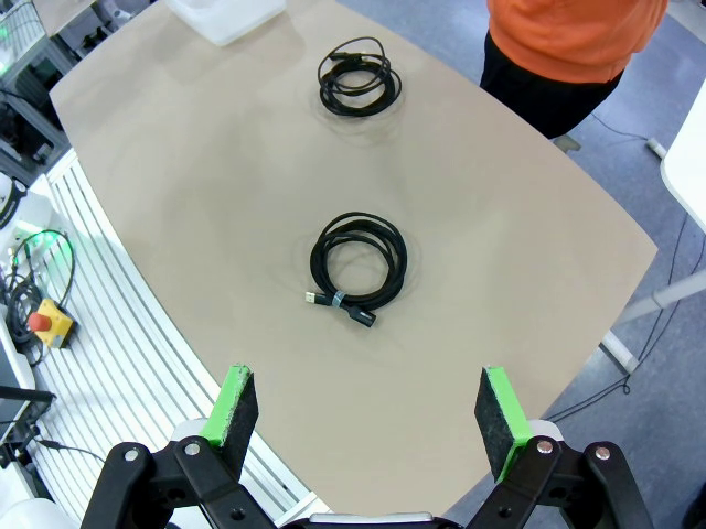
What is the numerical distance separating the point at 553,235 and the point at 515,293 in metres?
0.106

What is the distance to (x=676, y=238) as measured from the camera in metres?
1.351

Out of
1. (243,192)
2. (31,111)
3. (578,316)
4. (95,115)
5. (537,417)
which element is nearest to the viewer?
(537,417)

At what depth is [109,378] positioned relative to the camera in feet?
2.188

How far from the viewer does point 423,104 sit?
0.598m

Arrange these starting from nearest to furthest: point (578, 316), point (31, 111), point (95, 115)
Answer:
1. point (578, 316)
2. point (95, 115)
3. point (31, 111)

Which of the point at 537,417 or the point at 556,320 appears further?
the point at 556,320

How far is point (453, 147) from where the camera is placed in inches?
22.47

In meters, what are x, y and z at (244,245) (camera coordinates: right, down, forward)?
(-0.156, -0.039, 0.555)

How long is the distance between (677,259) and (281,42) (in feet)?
5.570

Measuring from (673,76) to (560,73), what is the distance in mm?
1866

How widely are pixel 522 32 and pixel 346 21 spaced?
13.00 inches

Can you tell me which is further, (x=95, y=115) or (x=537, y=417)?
(x=95, y=115)

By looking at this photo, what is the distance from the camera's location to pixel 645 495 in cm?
109.0

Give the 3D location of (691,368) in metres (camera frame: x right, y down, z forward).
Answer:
(1.372, 0.391, 1.197)

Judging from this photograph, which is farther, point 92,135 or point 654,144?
point 654,144

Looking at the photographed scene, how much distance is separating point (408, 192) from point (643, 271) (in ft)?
1.234

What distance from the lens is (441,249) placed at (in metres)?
0.528

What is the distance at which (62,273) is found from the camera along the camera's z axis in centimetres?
74.5

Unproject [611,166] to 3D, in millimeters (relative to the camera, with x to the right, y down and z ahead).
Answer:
(1123, -463, 1471)

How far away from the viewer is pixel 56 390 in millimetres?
670

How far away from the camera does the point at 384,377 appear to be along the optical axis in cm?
48.8

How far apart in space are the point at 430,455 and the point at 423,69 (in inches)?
23.32
